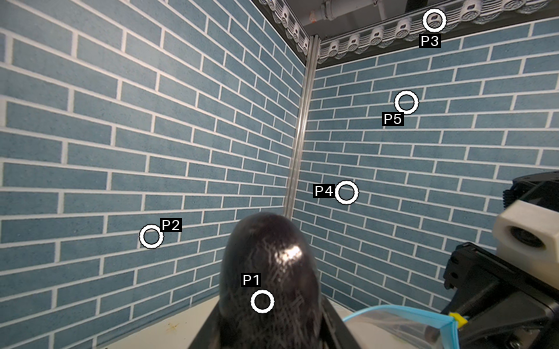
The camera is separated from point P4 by 755 millimetres.
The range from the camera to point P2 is 454 millimetres.
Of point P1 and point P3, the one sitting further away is point P3.
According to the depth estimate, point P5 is 639 millimetres from the camera.
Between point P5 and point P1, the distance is 786 millimetres.
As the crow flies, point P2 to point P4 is 647 millimetres.
